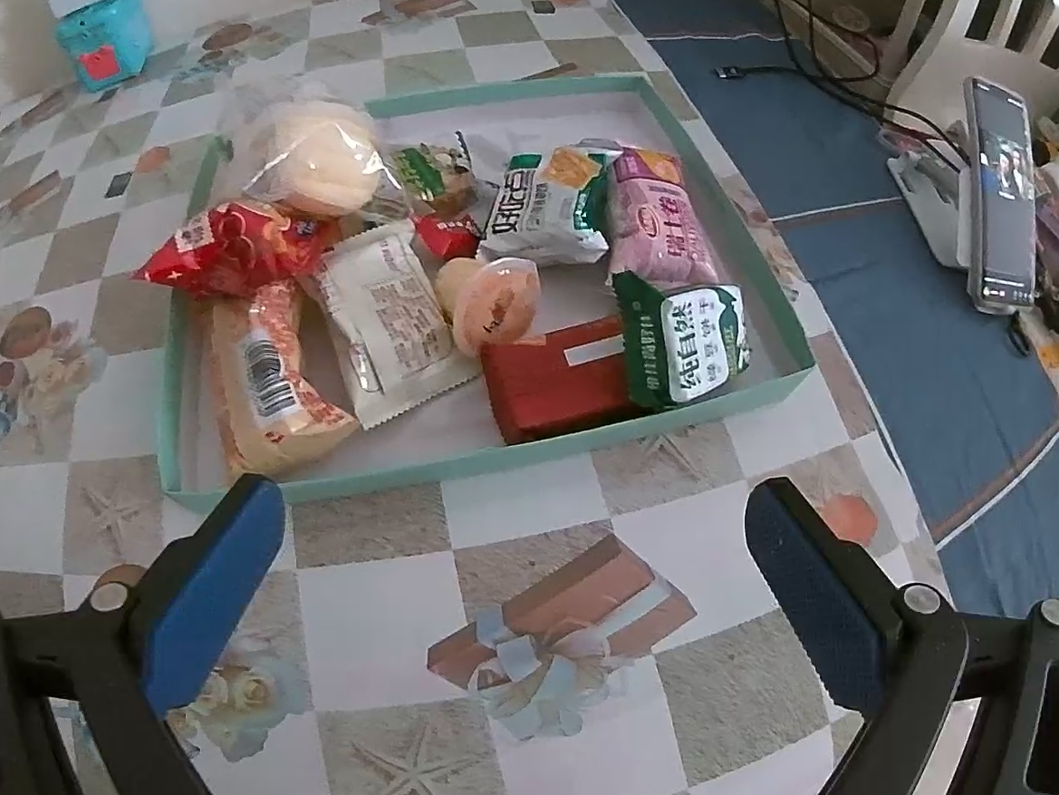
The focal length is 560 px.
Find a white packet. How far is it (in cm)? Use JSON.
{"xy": [391, 321], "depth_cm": 23.6}
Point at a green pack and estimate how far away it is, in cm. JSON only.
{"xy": [684, 342], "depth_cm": 19.9}
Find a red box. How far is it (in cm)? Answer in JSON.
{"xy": [553, 386], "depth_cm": 22.2}
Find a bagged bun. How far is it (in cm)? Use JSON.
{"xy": [315, 159], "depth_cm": 22.6}
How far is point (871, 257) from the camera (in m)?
0.30
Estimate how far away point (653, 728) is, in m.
0.16
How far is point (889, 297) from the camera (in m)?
0.29
